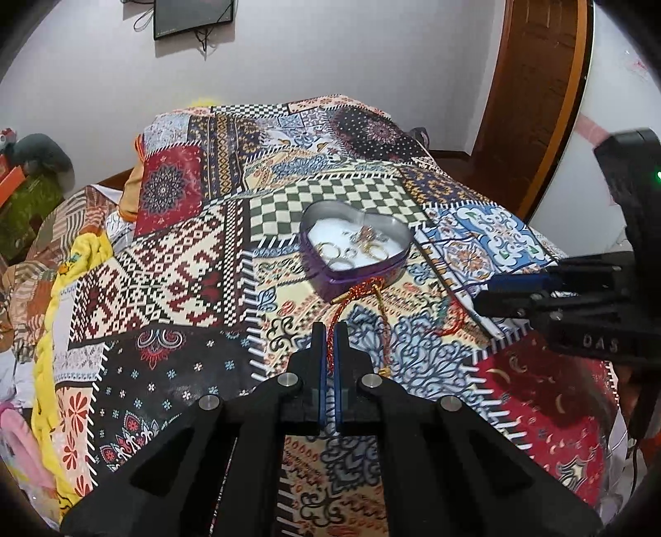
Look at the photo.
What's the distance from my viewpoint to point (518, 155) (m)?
1.372
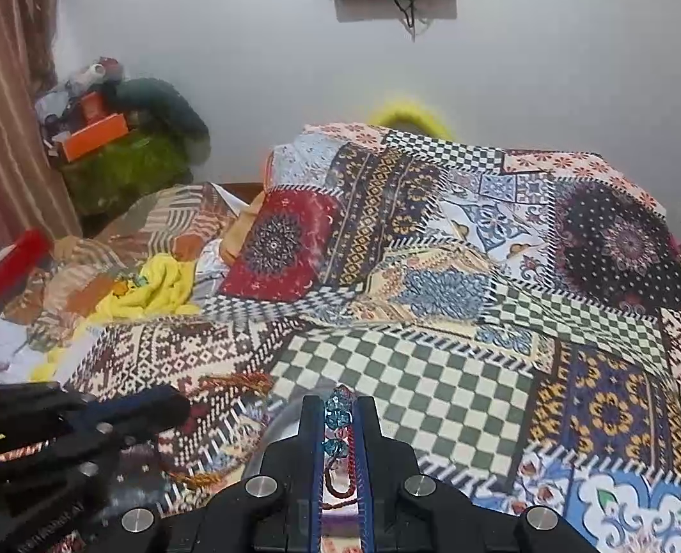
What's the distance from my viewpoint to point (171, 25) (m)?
1.364
